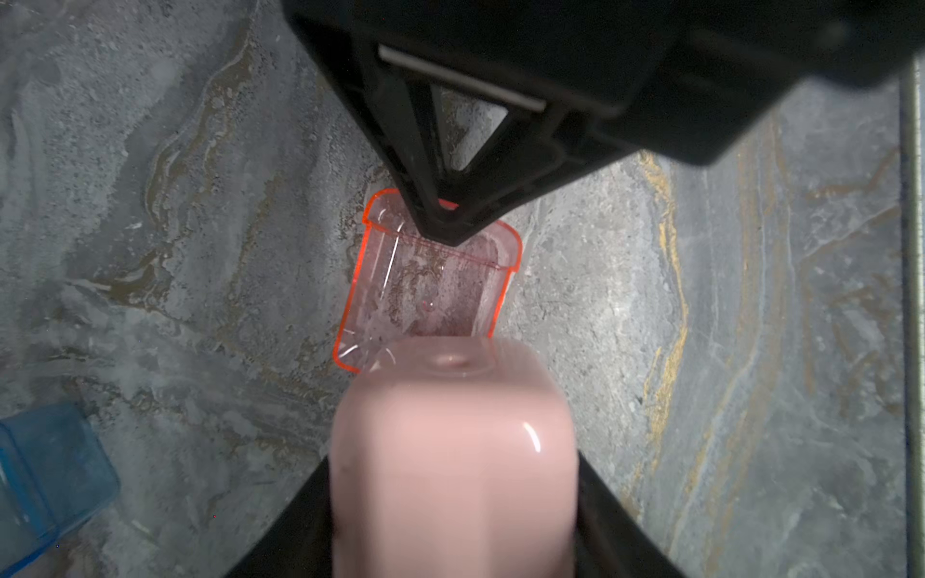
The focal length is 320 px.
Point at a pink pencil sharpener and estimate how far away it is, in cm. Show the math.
Pixel: (451, 451)
Edge pixels: (329, 457), (578, 457)
Size in the image = 578 - 329 = 249 px
Actual size ≈ 5.4 cm
Distance from the camera = focal length * actual size / size in the image = 320 * 5.4 / 249 = 6.9 cm
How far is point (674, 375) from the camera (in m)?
0.14
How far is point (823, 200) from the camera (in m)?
0.13
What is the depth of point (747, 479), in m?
0.14
